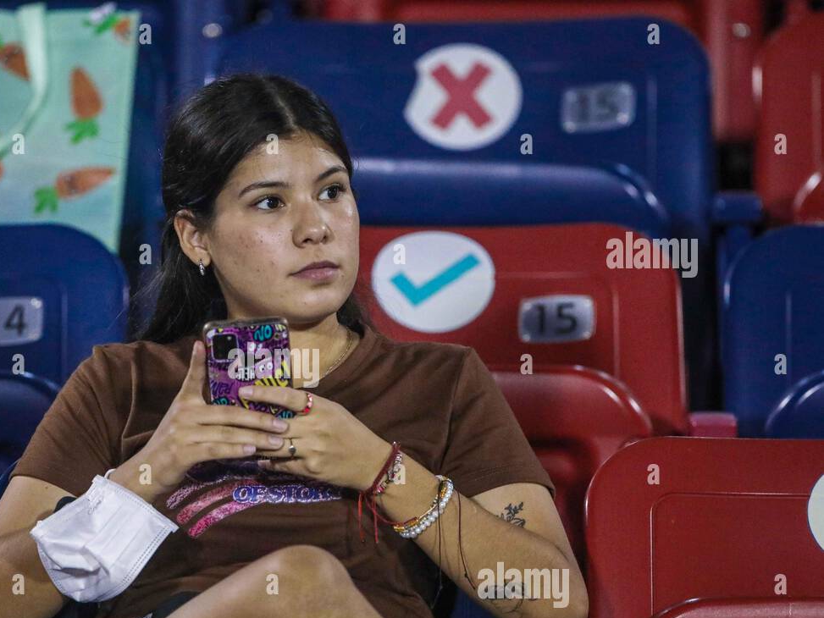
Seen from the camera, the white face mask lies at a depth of 177 cm.
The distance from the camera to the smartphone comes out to 179 cm.
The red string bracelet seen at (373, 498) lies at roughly 183 cm from the camera.
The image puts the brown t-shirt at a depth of 187 cm.
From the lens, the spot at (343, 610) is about 168 cm away.
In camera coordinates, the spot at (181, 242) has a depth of 203 cm.
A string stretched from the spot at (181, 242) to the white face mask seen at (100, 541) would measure 37 cm.
